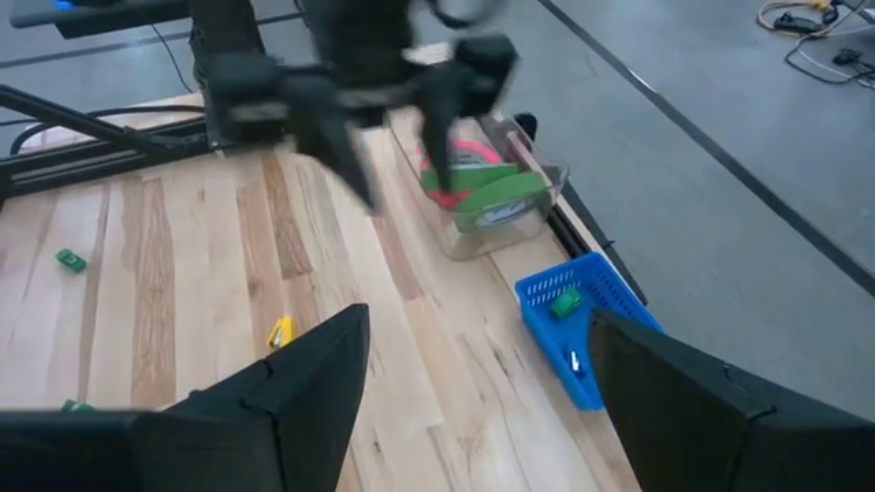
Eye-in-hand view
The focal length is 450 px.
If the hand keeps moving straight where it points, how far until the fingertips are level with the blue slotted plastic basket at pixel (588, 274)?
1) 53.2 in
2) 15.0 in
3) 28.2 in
2
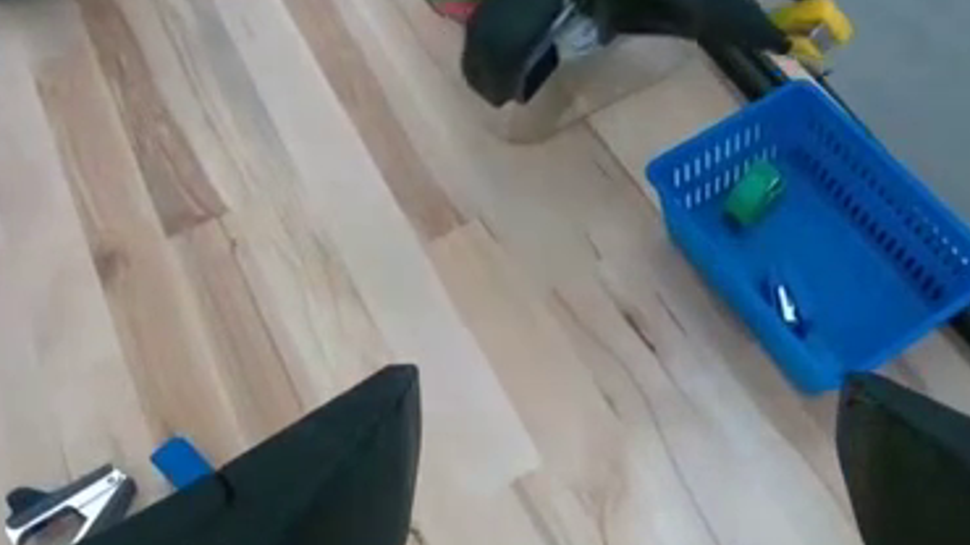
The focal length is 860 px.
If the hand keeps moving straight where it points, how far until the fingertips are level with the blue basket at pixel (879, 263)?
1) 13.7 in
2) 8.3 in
1
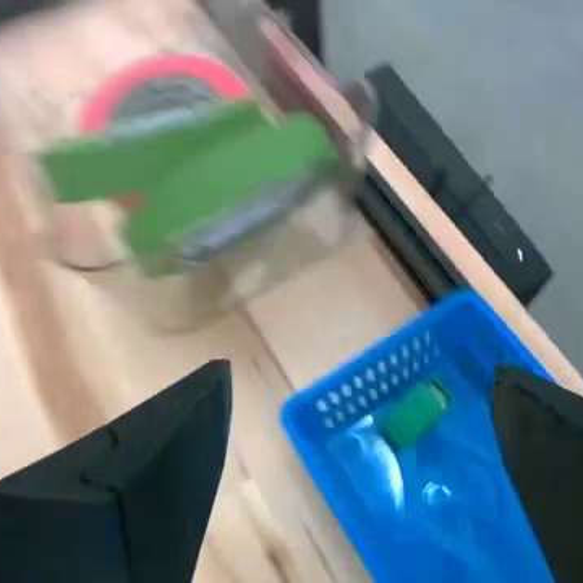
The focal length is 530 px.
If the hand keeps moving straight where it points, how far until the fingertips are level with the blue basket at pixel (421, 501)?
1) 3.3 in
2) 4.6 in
2
